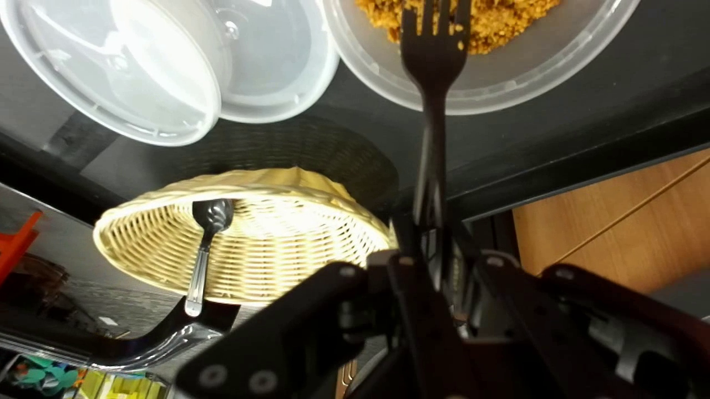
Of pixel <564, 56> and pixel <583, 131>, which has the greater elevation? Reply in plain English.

The one that's higher is pixel <564, 56>.

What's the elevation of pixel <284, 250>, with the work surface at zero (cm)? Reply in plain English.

Pixel <284, 250> is 2.0 cm above the work surface.

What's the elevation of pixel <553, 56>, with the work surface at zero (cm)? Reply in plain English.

Measured up from the work surface, pixel <553, 56> is at 3.3 cm.

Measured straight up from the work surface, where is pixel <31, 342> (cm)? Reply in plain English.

Relative to the work surface, the height of pixel <31, 342> is 11.1 cm.

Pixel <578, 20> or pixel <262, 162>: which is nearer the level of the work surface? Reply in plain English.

The one that's lower is pixel <262, 162>.

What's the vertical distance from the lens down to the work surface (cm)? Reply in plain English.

The camera is 20.3 cm above the work surface.

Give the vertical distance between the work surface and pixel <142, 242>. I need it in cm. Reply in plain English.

Pixel <142, 242> is 3.5 cm above the work surface.

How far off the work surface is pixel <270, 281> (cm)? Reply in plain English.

Pixel <270, 281> is 4.3 cm above the work surface.

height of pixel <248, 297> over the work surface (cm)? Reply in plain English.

Measured up from the work surface, pixel <248, 297> is at 5.5 cm.

